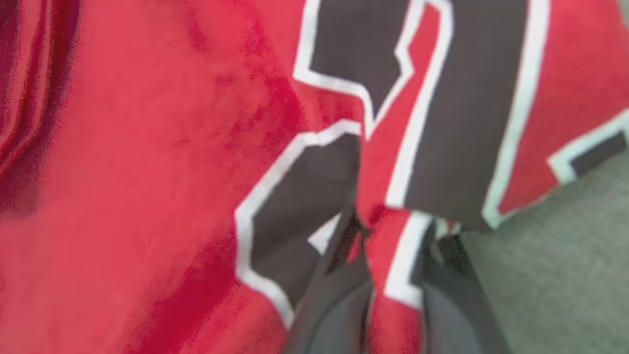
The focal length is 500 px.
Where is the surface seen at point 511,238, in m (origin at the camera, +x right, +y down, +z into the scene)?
(0.043, 0.014, 0.104)

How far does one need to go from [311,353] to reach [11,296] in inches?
4.34

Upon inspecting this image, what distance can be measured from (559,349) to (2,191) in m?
0.149

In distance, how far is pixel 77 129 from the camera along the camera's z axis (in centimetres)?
13.7

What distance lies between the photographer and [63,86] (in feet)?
0.459

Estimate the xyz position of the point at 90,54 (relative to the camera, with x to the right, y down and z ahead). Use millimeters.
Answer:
(-57, -32, 135)

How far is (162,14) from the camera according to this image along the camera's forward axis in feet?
0.416

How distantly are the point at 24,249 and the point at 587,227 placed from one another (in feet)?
0.465

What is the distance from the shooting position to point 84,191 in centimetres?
13.4

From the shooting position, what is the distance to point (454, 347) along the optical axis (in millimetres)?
66

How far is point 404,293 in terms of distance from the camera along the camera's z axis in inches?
2.93

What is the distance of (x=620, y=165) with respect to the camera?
9.8cm

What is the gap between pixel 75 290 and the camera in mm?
131

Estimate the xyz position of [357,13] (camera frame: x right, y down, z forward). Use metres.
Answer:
(0.008, -0.032, 0.096)

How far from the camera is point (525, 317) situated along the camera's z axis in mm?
100
